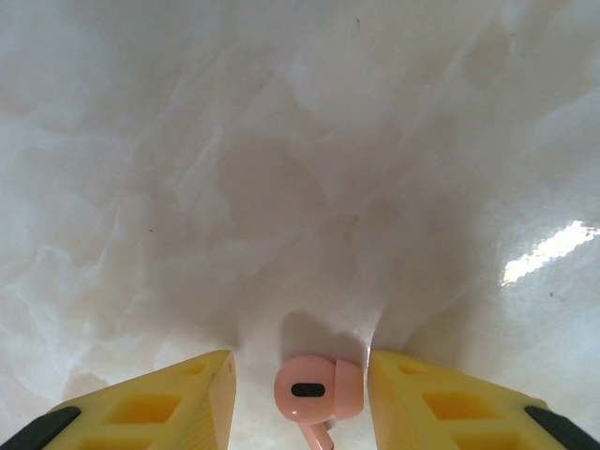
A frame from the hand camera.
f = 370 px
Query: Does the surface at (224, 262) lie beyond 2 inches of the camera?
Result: Yes.
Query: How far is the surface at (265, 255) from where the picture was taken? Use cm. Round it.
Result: 9 centimeters.
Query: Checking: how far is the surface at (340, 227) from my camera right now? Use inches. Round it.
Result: 3 inches.
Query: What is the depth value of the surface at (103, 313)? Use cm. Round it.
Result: 11 centimeters.
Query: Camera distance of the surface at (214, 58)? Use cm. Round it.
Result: 7 centimeters.
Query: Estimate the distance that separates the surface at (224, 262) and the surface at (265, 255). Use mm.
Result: 11 millimeters.
